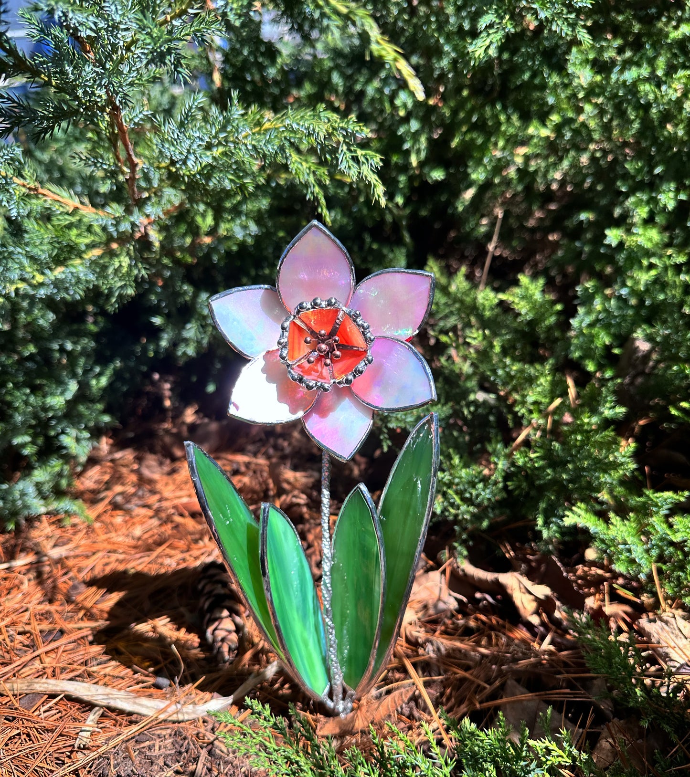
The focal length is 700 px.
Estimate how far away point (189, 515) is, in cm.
48.7
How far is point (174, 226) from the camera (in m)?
0.418
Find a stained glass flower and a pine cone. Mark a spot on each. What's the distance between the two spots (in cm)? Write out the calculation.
Stained glass flower: at (328, 342), depth ≈ 33.6 cm
Pine cone: at (220, 612), depth ≈ 39.4 cm
Gap in the image plane ≈ 15.9 cm
Depth gap = 39.4 - 33.6 = 5.8 cm
Distance = sqrt(gap in the image plane^2 + depth gap^2) = sqrt(15.9^2 + 5.8^2) = 16.9 cm
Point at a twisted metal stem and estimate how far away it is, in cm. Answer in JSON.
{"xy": [328, 591], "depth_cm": 33.8}
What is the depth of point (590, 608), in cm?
37.5
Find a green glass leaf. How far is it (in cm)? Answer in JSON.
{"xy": [406, 524], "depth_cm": 33.6}
